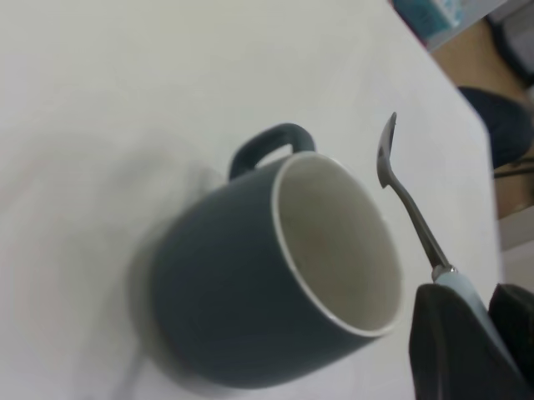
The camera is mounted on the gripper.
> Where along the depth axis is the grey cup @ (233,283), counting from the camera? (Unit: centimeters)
19.2 centimeters.
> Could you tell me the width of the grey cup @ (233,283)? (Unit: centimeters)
11.3 centimeters.
